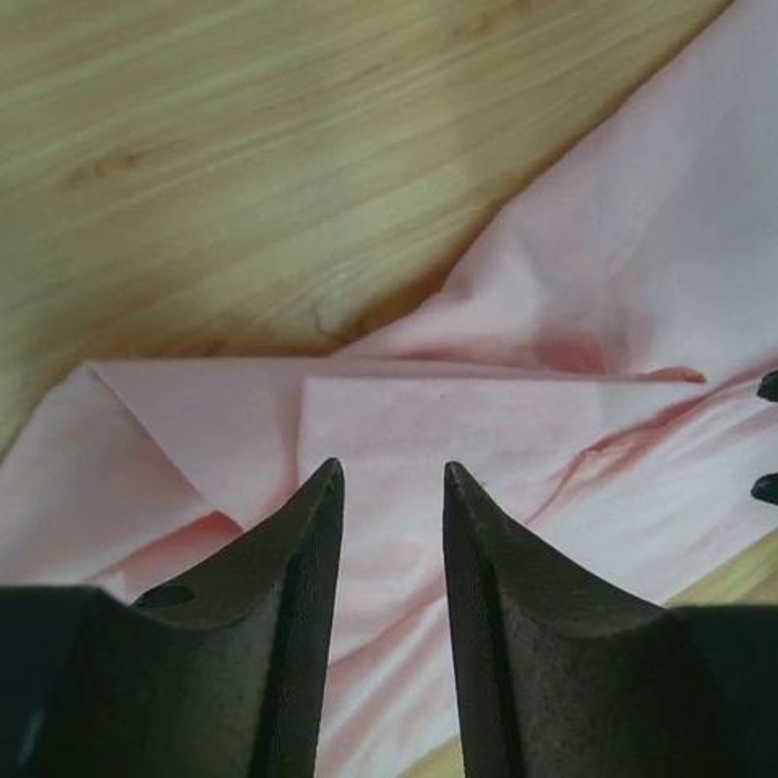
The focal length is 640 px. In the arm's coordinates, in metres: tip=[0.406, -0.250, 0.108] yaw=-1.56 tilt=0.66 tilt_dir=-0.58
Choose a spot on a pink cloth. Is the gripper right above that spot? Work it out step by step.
Pink cloth: at (715, 239)
Spot straight below the gripper: (321, 406)
Offset right in the image ≈ 0.202 m
Offset up in the image ≈ 0.043 m
Image right, in the arm's axes = (cos(yaw), sin(yaw)) = (cos(-1.56), sin(-1.56)) = (0.011, -1.000)
Image up, in the arm's axes = (-sin(yaw), cos(yaw)) = (1.000, 0.011)
Move = offset right × image right + offset up × image up = 0.202 × (0.011, -1.000) + 0.043 × (1.000, 0.011) = (0.045, -0.202) m
Goal = tip + move = (0.406, -0.250) + (0.045, -0.202) = (0.451, -0.452) m
Distance to move = √(0.045² + (-0.202)²) = 0.207 m
Lined up (within 0.02 m)? 0.207 ≥ 0.02, so no
